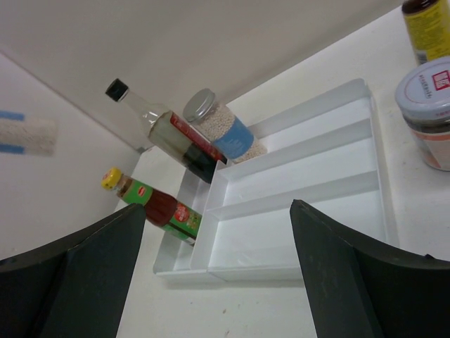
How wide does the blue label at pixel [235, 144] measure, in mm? 54 mm
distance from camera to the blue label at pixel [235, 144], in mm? 437 mm
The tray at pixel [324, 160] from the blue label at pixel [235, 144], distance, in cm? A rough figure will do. 14 cm
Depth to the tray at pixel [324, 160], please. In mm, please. 388 mm
